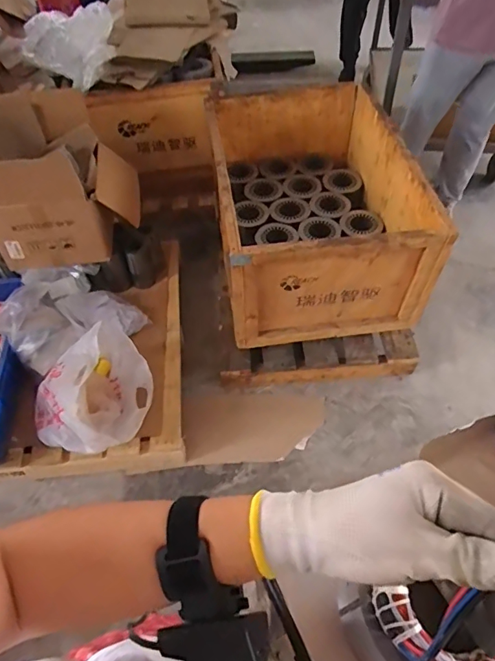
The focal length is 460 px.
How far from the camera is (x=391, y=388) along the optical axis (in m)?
1.670

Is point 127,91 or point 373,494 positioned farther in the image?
point 127,91

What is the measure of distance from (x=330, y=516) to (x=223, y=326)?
1.492 meters

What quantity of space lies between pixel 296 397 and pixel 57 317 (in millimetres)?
894

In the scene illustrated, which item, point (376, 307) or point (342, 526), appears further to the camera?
point (376, 307)

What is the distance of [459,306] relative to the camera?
1.884 metres

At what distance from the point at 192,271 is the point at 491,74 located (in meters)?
1.377

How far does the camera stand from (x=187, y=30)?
196.4cm

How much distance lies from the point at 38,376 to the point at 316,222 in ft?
3.668

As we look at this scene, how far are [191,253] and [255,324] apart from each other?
662 mm

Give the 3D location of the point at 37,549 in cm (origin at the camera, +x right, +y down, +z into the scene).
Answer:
(-13.9, 14.4, 30.5)

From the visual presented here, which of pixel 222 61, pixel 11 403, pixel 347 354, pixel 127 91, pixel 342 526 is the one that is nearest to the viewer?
pixel 342 526

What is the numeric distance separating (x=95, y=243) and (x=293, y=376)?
2.837 feet

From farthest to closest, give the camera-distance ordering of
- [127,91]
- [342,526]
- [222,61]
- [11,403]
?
[222,61] → [127,91] → [11,403] → [342,526]

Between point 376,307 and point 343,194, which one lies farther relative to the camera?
point 343,194

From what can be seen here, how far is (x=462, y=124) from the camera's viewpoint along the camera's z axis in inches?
75.99

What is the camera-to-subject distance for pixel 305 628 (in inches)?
20.44

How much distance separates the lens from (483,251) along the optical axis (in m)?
2.249

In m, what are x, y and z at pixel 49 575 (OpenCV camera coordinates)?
(-0.128, 0.158, 0.298)

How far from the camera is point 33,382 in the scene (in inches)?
59.75

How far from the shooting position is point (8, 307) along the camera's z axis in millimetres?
1494

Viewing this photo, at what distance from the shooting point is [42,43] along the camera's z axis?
166.3 cm

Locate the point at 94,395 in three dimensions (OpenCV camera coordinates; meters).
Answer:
(-0.475, 0.201, 1.424)
